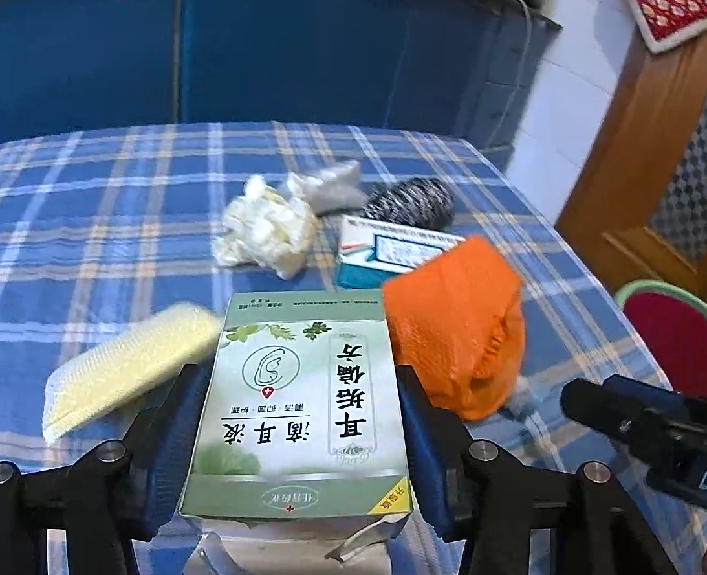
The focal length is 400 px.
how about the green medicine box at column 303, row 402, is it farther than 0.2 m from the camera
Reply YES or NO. NO.
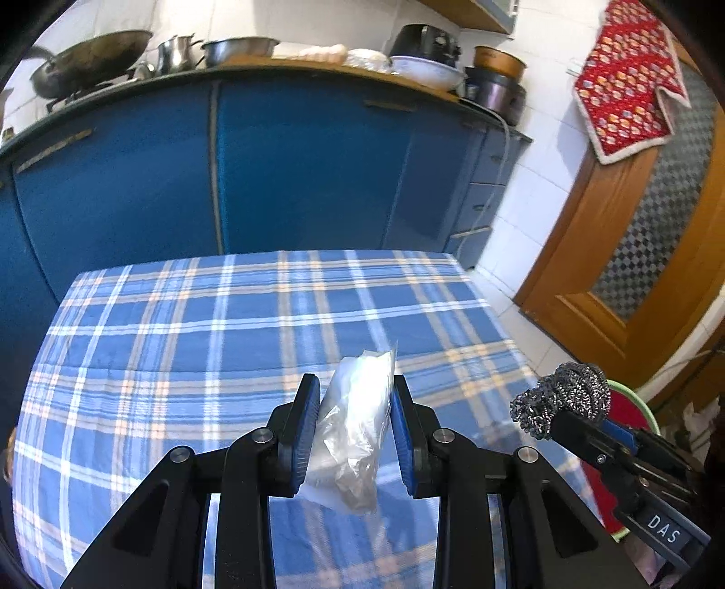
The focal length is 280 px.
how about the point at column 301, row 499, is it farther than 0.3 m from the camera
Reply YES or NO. NO.
